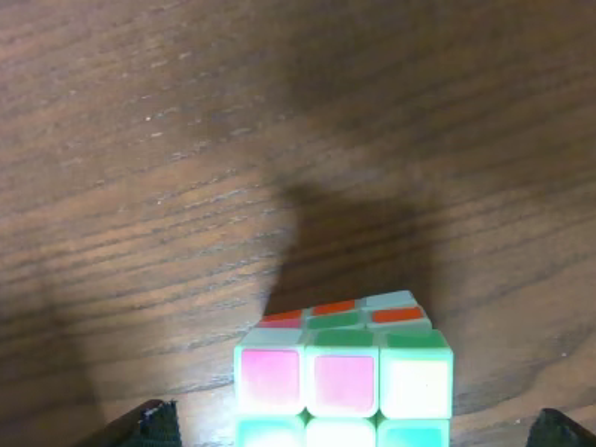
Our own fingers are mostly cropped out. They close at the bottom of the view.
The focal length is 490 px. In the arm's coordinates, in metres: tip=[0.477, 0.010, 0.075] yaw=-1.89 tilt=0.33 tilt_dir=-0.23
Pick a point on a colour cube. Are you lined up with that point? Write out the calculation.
Colour cube: at (343, 362)
Where the gripper would land: (353, 392)
Offset right in the image ≈ -0.003 m
Offset up in the image ≈ 0.009 m
Image right, in the arm's axes = (cos(yaw), sin(yaw)) = (cos(-1.89), sin(-1.89)) = (-0.314, -0.949)
Image up, in the arm's axes = (-sin(yaw), cos(yaw)) = (0.949, -0.314)
Move = offset right · image right + offset up · image up = -0.003 · (-0.314, -0.949) + 0.009 · (0.949, -0.314) = (0.009, 0.000) m
New position = tip + move = (0.477, 0.010) + (0.009, 0.000) = (0.486, 0.010) m
Distance to move = √(0.009² + 0.000²) = 0.009 m
Lined up (within 0.02 m)? 0.009 < 0.02, so yes
